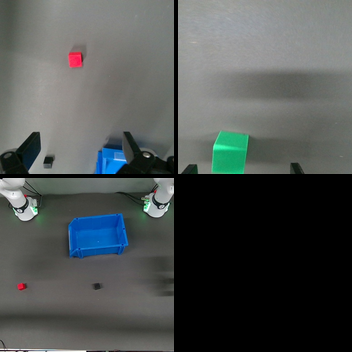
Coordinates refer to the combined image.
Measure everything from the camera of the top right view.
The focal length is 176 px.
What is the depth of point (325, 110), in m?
0.20
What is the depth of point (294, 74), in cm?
18.5
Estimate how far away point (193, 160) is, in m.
0.22
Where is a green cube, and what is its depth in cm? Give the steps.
Location: (230, 153)
Edge pixels: (212, 151), (246, 156)
Span in the image = √((246 - 212)² + (156 - 151)²) = 34 px
Real span ≈ 3.4 cm
Depth = focal length × real span / span in the image = 176 × 3.4 / 34 = 17.6 cm
